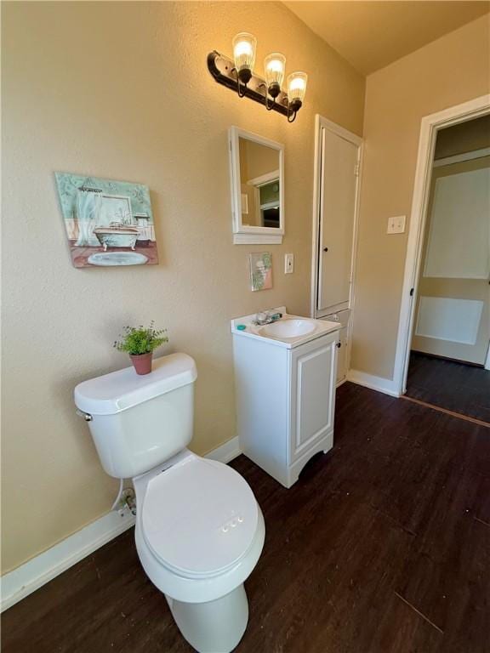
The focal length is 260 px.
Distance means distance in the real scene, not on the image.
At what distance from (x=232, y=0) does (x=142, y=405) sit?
185 centimetres

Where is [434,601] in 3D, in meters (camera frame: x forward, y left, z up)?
(0.94, -0.68, -0.99)

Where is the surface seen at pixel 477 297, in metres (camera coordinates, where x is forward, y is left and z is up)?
(2.55, -2.29, 0.29)

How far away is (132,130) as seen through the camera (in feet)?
3.31

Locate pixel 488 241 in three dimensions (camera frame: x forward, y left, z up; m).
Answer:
(2.41, -2.27, 0.79)

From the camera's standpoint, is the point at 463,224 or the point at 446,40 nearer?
the point at 446,40

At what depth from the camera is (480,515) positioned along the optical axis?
4.03 ft

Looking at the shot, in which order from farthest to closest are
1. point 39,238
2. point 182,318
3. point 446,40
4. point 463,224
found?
point 463,224
point 446,40
point 182,318
point 39,238

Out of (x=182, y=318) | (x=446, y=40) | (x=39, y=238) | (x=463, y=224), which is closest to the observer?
(x=39, y=238)

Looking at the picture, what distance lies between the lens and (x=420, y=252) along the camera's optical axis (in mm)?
1965

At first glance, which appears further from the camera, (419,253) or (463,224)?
(463,224)

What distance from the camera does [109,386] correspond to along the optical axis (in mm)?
930

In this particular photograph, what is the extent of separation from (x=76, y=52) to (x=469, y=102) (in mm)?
2136

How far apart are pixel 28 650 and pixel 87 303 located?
1177mm

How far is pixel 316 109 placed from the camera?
1674 millimetres

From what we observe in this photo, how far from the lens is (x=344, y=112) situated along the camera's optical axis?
1.88 meters

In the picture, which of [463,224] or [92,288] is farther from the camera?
[463,224]

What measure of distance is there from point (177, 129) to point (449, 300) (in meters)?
2.99

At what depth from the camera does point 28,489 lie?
0.97 m

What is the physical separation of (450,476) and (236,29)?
2.56 m

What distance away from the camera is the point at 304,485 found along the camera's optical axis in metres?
1.42

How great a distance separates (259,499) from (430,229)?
9.97 feet

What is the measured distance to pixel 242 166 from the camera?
1.33 meters
